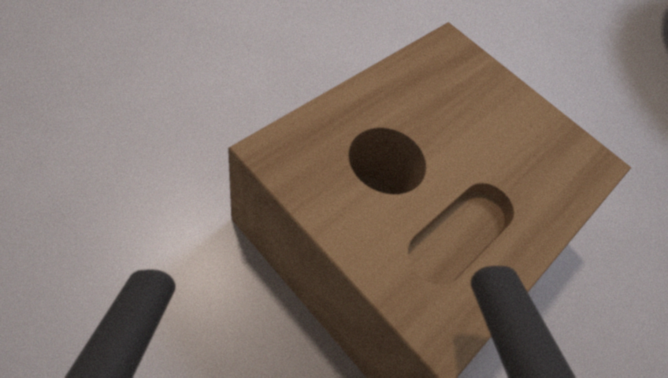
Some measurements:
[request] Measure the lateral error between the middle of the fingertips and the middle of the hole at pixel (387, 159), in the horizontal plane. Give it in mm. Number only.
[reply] 58
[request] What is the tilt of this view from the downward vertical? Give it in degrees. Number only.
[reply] 32
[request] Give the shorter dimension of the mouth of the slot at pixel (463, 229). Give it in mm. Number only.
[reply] 19
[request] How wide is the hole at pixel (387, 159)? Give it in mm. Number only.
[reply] 29
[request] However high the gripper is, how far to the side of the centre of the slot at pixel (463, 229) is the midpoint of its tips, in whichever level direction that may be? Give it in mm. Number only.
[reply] 57
